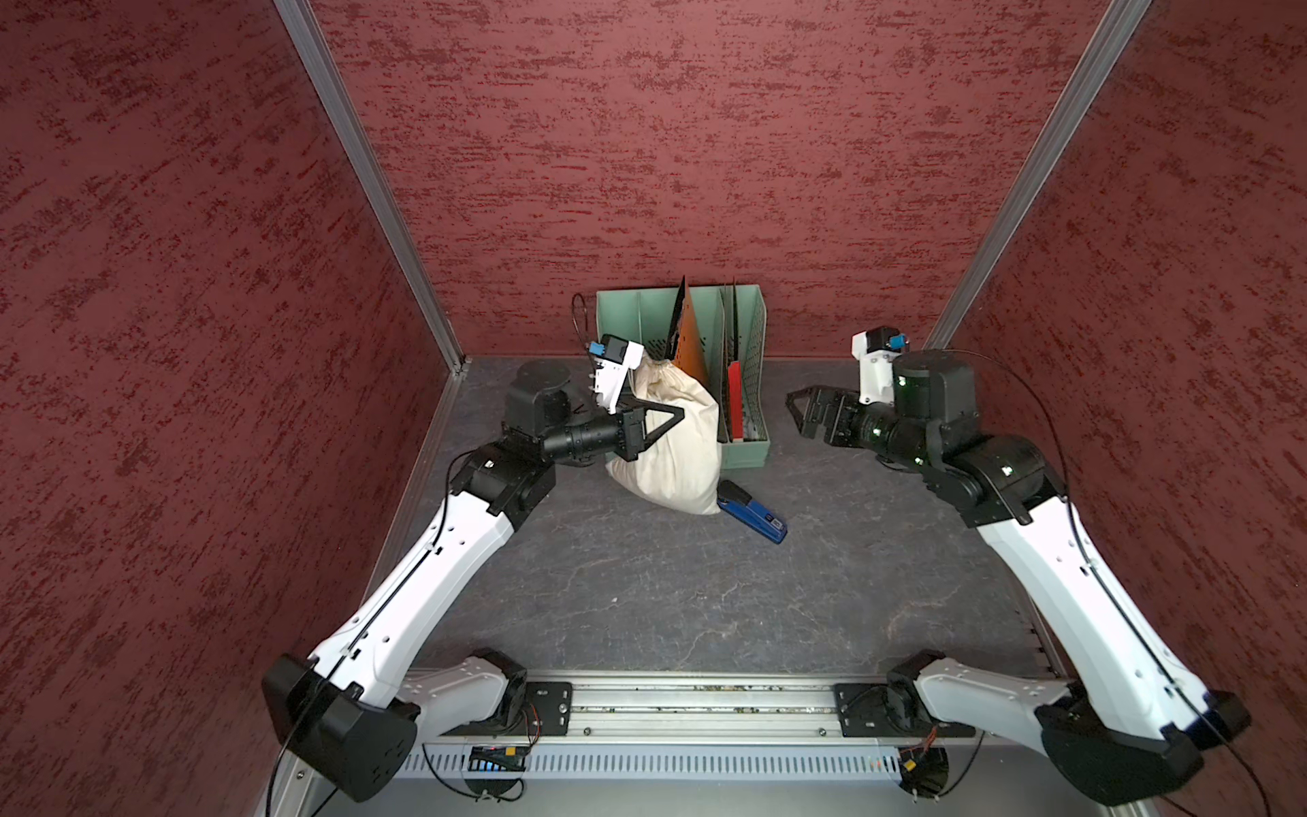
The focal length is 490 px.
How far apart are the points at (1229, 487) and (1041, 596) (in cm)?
39.9
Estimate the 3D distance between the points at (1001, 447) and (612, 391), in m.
0.40
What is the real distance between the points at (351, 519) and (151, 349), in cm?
42.7
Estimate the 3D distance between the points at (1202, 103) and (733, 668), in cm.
101.3
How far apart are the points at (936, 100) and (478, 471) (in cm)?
90.6
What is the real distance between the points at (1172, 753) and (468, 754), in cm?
79.7
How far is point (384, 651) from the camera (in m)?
0.40
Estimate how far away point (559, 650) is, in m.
0.81
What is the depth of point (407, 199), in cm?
94.5
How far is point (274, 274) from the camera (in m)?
0.70
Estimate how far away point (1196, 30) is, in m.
0.64
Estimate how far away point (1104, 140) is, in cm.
76.9
